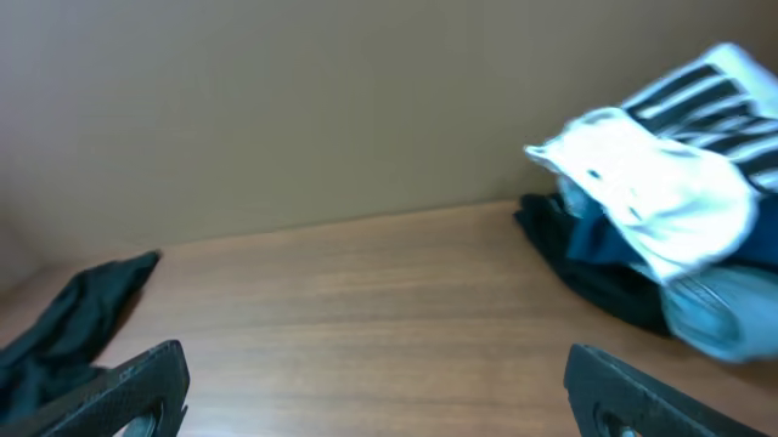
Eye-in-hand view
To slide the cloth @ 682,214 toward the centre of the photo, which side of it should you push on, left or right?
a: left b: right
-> b
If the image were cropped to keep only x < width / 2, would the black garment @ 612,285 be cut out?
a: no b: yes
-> b
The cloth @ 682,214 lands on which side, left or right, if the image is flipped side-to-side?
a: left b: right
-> a
